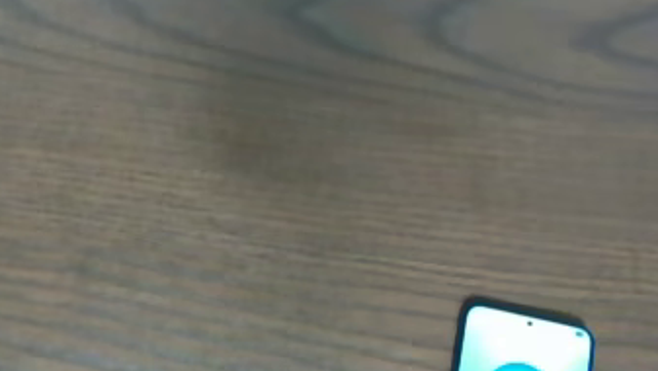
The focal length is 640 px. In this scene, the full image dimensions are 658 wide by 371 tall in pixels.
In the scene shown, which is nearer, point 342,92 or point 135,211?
point 135,211

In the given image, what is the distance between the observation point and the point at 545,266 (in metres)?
0.398

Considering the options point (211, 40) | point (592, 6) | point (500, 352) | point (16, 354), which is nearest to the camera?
point (16, 354)

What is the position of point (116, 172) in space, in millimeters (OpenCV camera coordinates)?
(-127, -8, 365)

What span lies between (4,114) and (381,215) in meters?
0.236

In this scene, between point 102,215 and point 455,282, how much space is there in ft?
0.692

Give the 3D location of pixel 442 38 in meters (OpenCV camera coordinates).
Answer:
(0.070, -0.094, 0.426)

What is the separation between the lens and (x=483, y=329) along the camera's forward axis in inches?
14.65

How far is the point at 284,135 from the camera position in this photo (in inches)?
15.35

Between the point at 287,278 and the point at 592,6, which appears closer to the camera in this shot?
the point at 287,278

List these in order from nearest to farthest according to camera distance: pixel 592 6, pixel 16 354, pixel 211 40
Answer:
pixel 16 354 → pixel 211 40 → pixel 592 6

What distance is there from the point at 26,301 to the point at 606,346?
335 mm

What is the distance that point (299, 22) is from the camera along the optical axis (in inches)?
16.21

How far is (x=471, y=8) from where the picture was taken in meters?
0.436

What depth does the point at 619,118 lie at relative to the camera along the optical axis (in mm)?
433

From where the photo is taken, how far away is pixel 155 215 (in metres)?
0.363

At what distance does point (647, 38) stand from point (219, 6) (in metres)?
0.280

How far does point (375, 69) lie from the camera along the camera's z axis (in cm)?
41.2

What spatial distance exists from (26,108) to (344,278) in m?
0.217

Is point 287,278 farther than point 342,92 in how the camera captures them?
No

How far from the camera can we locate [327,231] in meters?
0.379

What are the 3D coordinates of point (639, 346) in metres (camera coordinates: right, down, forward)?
(0.177, 0.094, 0.395)

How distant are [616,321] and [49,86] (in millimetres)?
366
